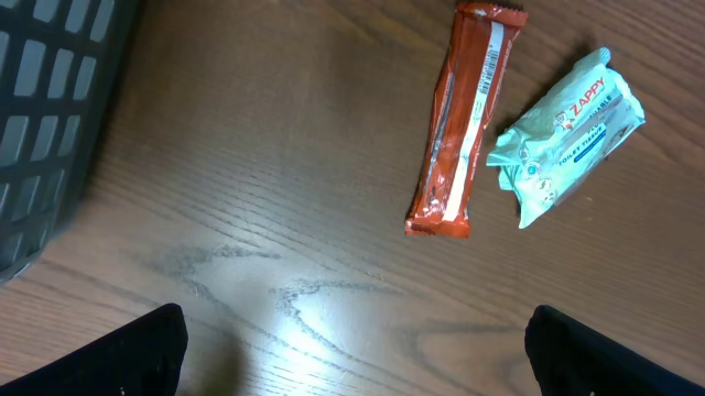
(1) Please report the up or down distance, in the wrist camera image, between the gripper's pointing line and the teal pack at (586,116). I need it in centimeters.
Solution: up: 1.6
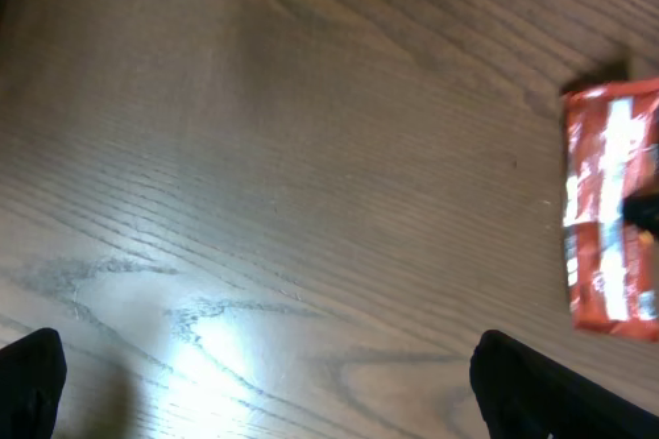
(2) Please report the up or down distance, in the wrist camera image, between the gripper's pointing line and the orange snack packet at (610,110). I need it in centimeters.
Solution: up: 0.5
